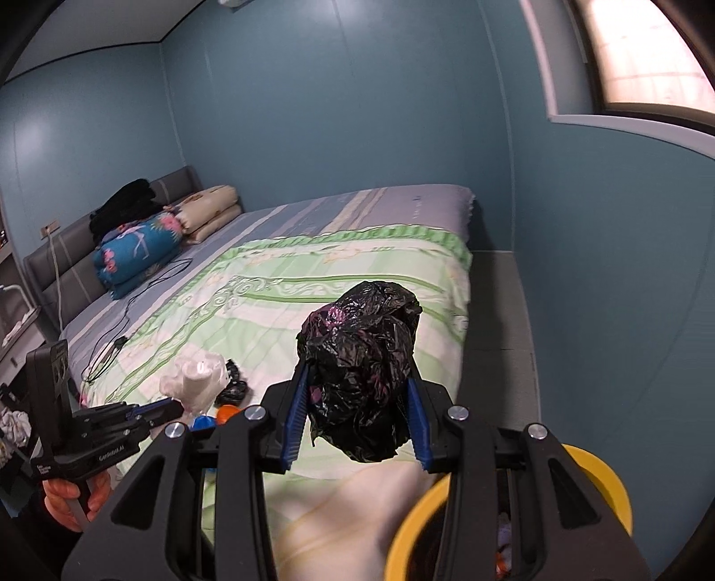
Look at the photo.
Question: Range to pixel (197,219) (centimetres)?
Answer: 167.7 cm

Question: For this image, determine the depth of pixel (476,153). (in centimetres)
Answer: 134.1 cm

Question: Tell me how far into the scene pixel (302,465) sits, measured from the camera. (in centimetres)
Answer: 29.6 cm

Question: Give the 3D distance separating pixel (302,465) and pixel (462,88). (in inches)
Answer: 68.0 in

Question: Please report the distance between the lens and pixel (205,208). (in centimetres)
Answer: 173.6 cm

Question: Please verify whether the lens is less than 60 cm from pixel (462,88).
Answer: no

